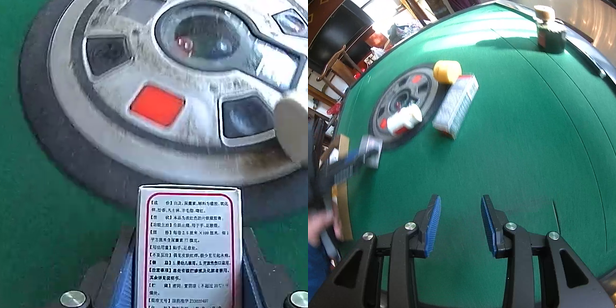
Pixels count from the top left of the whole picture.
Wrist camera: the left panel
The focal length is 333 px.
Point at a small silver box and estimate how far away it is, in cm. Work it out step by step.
Position in the image: (188, 255)
Edges: (134, 256), (242, 258)
Apparent span = √((242 - 134)² + (258 - 256)²) = 108 px
Actual span ≈ 3.4 cm
Distance = focal length · actual span / apparent span = 333 · 3.4 / 108 = 10.5 cm
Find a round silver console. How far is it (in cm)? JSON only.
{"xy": [189, 67], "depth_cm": 18.2}
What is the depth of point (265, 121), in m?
0.17
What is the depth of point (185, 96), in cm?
17.3
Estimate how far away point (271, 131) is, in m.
0.17
